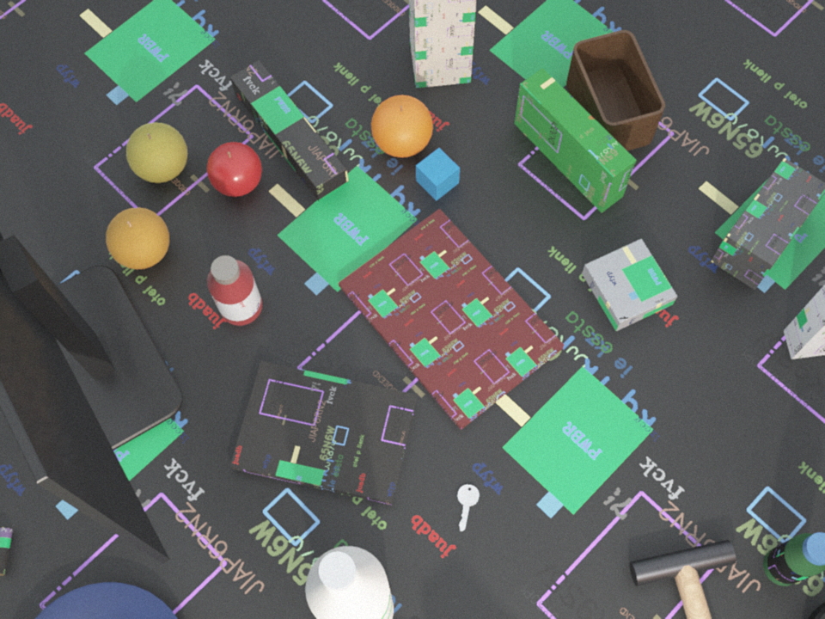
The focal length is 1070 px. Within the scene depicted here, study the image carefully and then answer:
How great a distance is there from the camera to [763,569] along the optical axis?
1.165m

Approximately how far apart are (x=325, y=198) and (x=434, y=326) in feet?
0.730

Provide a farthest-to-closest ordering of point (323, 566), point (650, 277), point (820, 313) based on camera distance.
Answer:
point (650, 277) → point (820, 313) → point (323, 566)

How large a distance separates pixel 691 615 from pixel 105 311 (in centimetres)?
75.1

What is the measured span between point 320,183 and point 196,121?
207 mm

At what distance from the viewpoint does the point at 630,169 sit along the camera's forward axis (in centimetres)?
126.4

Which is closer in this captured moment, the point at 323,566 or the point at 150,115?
the point at 323,566

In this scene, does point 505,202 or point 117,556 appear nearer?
point 117,556

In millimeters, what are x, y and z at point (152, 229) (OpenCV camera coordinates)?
(-307, -94, 1258)

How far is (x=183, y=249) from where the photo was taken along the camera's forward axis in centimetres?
131.6

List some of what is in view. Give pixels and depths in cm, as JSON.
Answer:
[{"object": "block", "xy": [437, 174], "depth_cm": 130.7}, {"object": "hammer", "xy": [685, 572], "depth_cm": 114.1}]

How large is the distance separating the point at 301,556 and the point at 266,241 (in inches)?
15.31

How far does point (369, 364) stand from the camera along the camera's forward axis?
1.258m

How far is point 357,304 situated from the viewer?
4.187ft

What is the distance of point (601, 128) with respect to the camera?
49.80 inches

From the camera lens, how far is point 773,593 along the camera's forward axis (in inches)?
45.50

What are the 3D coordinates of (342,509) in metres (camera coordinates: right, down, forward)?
(-0.079, 0.224, 1.195)

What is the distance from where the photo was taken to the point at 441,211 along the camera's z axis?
132.0 centimetres
